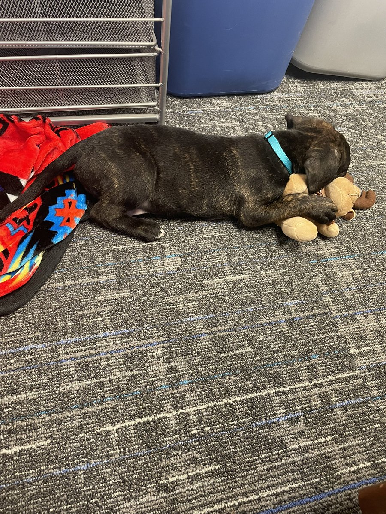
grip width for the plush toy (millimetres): 119
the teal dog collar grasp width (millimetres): 14
